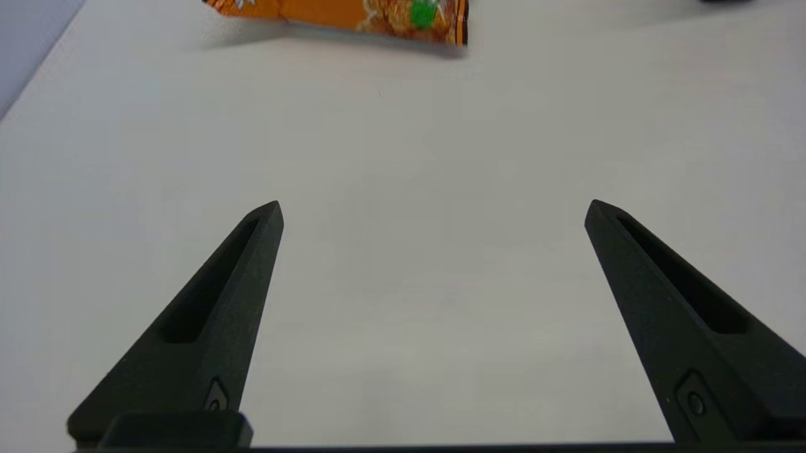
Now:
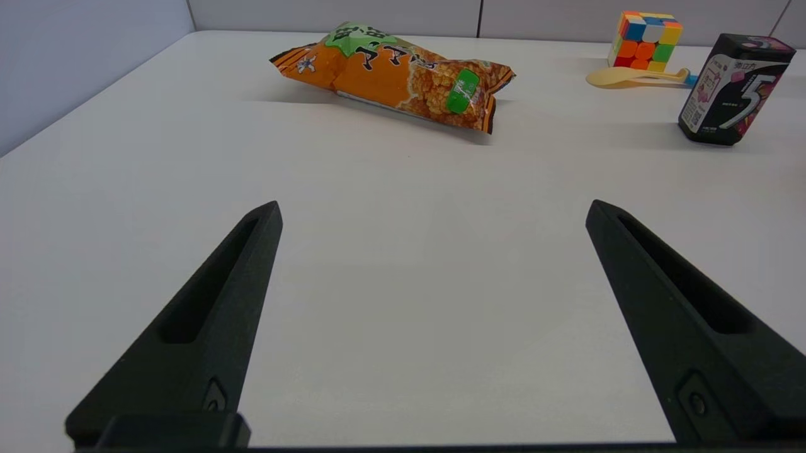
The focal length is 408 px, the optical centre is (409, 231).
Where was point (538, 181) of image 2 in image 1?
[524, 97]
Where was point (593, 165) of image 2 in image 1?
[586, 62]
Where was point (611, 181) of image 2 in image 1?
[607, 80]
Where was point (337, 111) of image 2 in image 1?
[292, 45]
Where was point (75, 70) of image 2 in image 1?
out of view
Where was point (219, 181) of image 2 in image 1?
[184, 163]
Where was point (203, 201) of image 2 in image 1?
[174, 190]
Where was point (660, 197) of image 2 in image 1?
[663, 92]
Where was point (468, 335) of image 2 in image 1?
[462, 299]
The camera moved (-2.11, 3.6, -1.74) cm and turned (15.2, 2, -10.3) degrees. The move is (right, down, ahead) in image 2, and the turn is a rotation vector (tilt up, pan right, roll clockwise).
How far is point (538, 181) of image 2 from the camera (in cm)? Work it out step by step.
In image 1: (524, 97)
Lens distortion: small
With the camera's turn undone = (524, 97) rotated by (-15.2, -2, 10.3) degrees = (516, 230)
Disparity in y = 230 − 181 = 49 px
Pixels from centre = 230 − 231 = -1 px
Depth = (focal length × move down − pixels from centre × move ahead) / disparity = (408 × 3.6 − (-1) × (-1.74)) / 49 = (1468.8 − 1.74) / 49 = 1467.06 / 49 = 29.9 cm
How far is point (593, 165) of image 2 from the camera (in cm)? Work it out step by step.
In image 1: (586, 62)
Lens distortion: small
With the camera's turn undone = (586, 62) rotated by (-15.2, -2, 10.3) degrees = (575, 209)
Disparity in y = 209 − 165 = 44 px
Pixels from centre = 209 − 231 = -22 px
Depth = (focal length × move down − pixels from centre × move ahead) / disparity = (408 × 3.6 − (-22) × (-1.74)) / 44 = (1468.8 − 38.28) / 44 = 1430.52 / 44 = 32.5 cm
